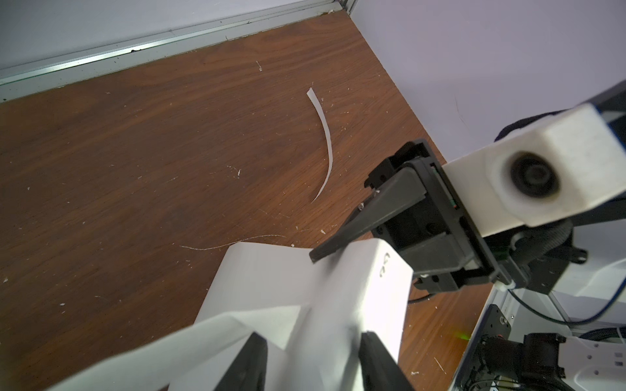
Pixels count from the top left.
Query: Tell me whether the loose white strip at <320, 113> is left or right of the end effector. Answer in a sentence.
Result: To reach the loose white strip at <320, 113>, the hand has to go right.
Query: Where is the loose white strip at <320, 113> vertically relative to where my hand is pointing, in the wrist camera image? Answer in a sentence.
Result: From the hand camera's perspective, the loose white strip at <320, 113> is offset from the gripper centerline by 5.3 cm up.
